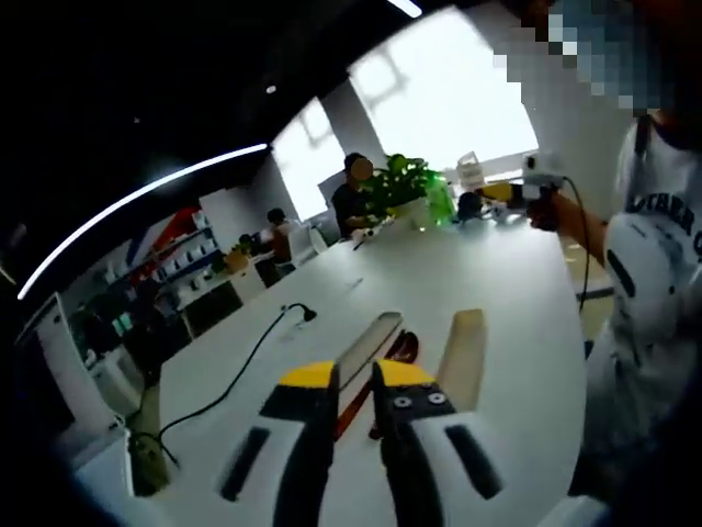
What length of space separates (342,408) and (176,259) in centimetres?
513.3

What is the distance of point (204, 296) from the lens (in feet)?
12.57

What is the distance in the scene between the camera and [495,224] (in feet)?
2.21

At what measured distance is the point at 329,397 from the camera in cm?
8.0

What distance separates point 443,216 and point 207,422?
40.57 inches

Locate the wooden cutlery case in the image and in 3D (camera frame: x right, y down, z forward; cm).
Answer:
(466,357), at (15.0, 13.2, 27.2)

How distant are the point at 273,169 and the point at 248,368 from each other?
4.65m

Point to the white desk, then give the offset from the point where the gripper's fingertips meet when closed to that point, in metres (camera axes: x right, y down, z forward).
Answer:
(483, 275), offset (0.272, -0.021, 0.318)

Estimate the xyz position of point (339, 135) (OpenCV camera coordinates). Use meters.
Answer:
(-0.270, -1.824, 2.969)

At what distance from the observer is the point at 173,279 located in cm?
361.9

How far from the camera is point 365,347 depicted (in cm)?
39.1

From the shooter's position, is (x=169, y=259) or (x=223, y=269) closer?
(x=223, y=269)

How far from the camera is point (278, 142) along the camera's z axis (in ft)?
12.63

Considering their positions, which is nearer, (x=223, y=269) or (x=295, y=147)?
(x=223, y=269)

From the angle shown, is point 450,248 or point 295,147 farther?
point 295,147

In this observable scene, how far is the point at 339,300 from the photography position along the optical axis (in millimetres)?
636

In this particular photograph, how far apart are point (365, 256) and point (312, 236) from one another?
86.89 inches

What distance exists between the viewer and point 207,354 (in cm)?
61.2

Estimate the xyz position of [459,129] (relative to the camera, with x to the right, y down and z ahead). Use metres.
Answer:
(1.081, -1.418, 1.989)
